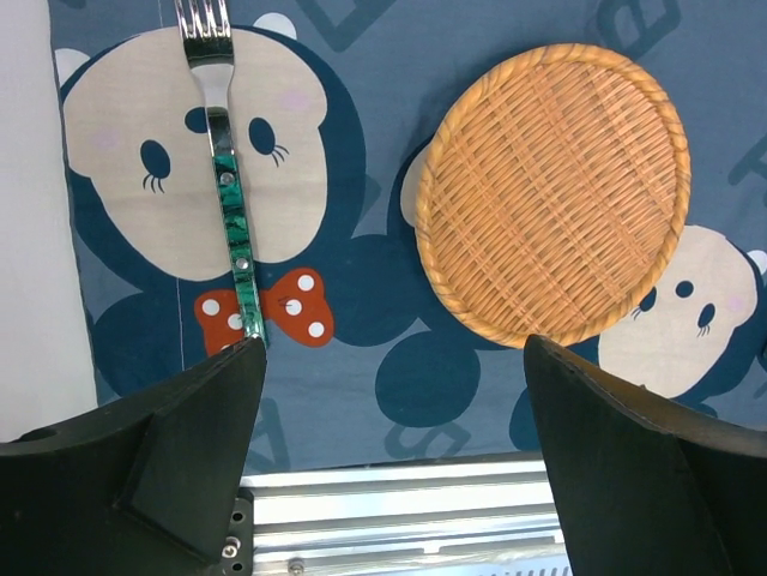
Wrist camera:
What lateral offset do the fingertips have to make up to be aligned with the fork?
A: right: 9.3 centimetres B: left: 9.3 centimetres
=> B
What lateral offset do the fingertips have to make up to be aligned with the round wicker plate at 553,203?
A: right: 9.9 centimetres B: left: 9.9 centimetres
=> A
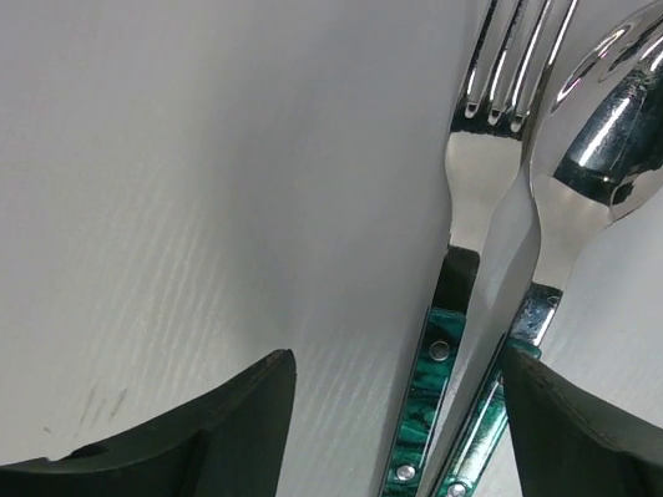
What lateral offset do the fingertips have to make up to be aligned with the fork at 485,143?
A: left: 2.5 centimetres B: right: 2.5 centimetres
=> B
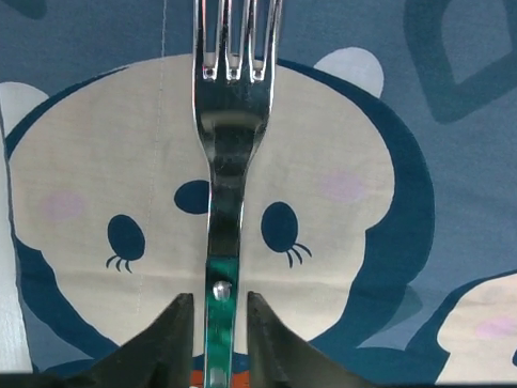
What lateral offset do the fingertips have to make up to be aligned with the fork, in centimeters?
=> Right: 0.4 centimetres.
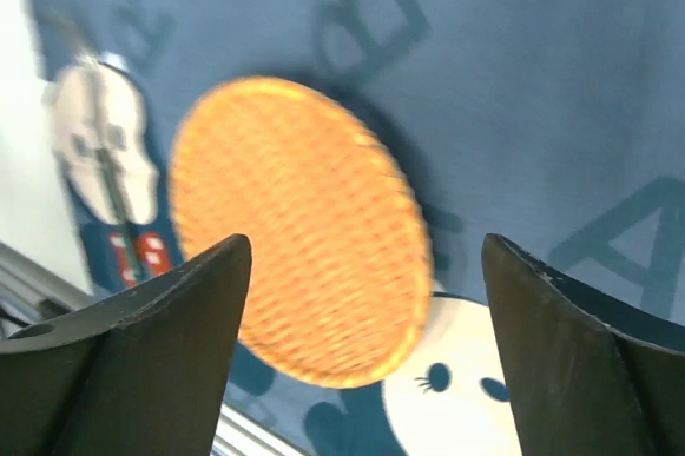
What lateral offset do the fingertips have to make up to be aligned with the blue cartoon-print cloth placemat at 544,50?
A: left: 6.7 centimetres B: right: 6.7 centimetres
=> B
